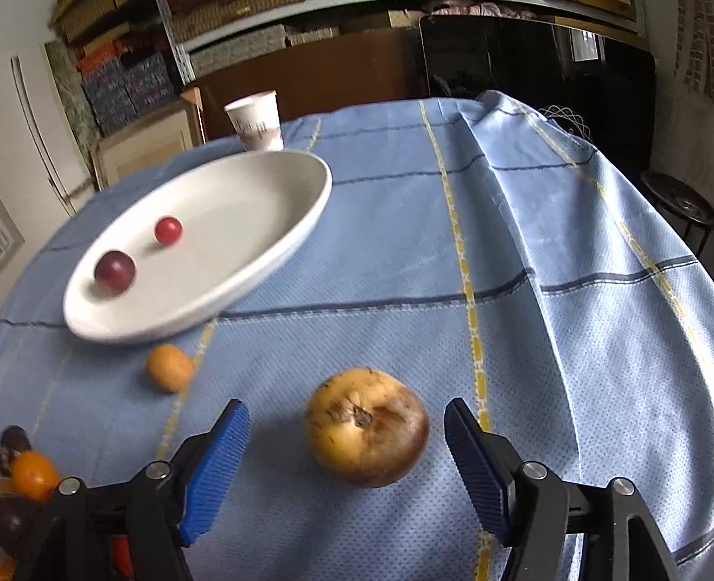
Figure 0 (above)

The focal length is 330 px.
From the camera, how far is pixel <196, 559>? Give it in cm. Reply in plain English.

I'd say 9.7 cm.

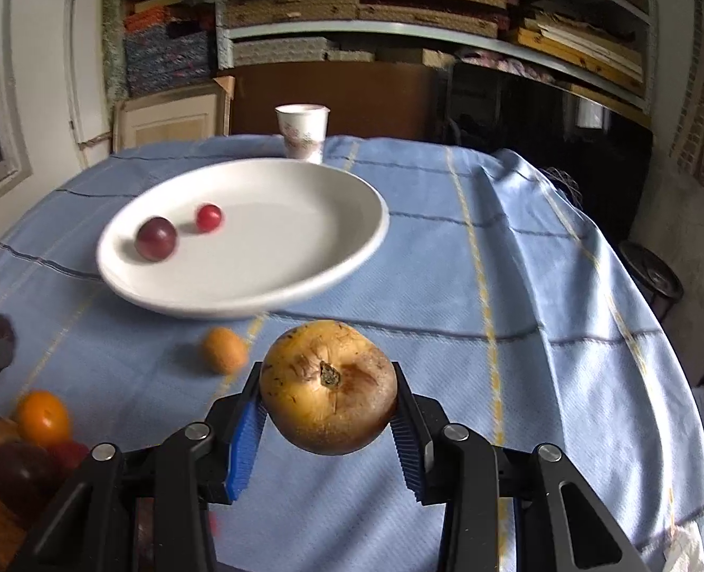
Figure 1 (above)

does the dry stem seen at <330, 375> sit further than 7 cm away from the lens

Yes

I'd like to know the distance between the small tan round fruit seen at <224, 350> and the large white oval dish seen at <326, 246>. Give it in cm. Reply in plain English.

The distance is about 13.9 cm.

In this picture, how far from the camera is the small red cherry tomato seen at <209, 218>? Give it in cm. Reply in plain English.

It's about 27.2 cm away.

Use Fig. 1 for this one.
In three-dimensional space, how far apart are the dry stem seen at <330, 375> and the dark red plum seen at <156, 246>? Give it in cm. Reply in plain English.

I'd say 21.2 cm.

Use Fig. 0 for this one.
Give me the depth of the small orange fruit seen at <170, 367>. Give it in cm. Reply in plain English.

15.3 cm, roughly.

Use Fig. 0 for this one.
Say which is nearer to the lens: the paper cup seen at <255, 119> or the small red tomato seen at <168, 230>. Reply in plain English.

It looks like the small red tomato is nearer.

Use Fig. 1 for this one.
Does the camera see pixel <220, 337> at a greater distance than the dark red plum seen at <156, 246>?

No

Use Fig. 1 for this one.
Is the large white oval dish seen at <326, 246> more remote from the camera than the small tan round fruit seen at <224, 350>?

Yes

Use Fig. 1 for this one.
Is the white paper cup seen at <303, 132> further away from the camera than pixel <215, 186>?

Yes

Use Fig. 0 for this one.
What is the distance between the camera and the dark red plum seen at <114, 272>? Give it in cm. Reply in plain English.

It's roughly 21.9 cm from the lens.

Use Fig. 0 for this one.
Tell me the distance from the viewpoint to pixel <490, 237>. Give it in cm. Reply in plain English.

Maybe 20.9 cm.

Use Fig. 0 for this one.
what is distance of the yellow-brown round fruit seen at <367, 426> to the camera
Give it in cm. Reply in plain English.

The yellow-brown round fruit seen at <367, 426> sits about 10.5 cm away.

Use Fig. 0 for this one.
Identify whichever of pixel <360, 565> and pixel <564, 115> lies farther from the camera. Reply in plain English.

Looks like pixel <564, 115>.

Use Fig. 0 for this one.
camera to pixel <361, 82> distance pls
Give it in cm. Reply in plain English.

I'd say 104.3 cm.

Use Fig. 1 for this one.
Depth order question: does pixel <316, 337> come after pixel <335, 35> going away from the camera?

No

